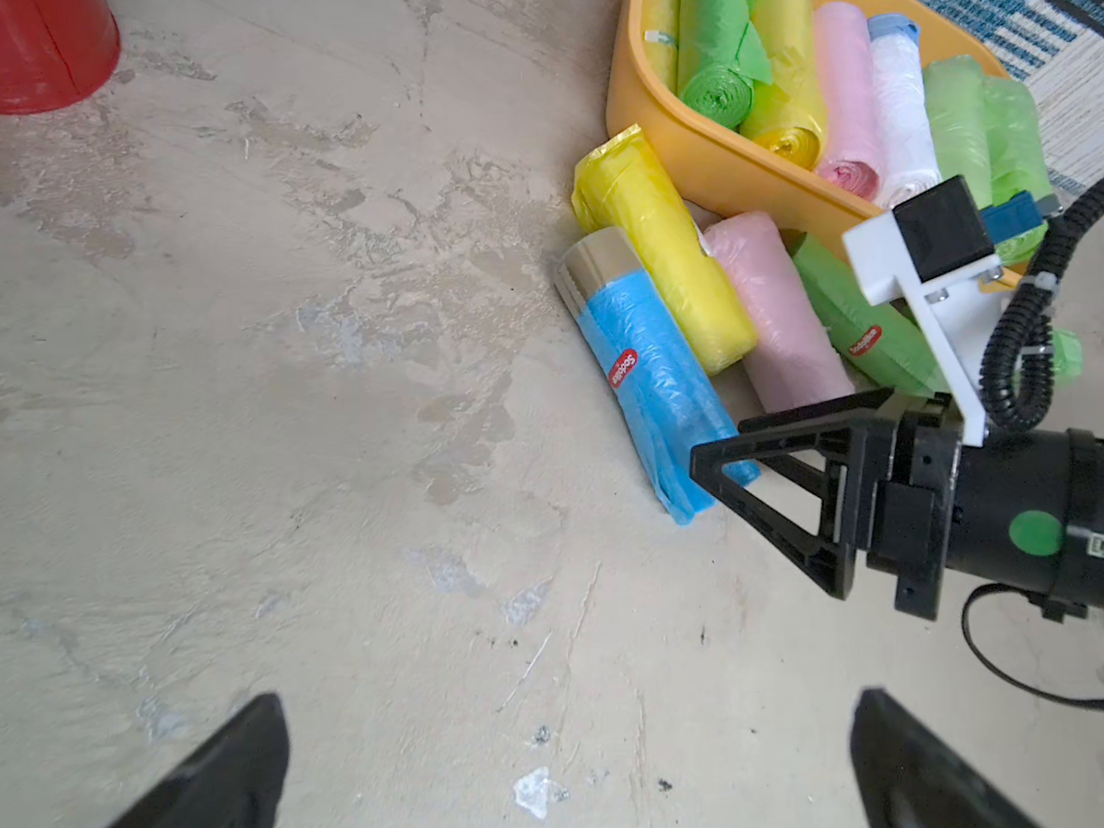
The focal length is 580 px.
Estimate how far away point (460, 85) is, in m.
0.36
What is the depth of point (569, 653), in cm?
26.7
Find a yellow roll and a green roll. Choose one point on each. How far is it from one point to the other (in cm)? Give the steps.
Yellow roll: at (626, 193), depth ≈ 32.5 cm
Green roll: at (723, 61), depth ≈ 32.4 cm
Gap across the image ≈ 8.8 cm
Depth gap = 32.5 − 32.4 = 0.1 cm
Straight-line distance = √(gap across the image² + depth gap²) = √(8.8² + 0.1²) = 8.8 cm
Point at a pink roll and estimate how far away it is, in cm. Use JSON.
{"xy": [850, 161], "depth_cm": 32.8}
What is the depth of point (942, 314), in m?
0.20
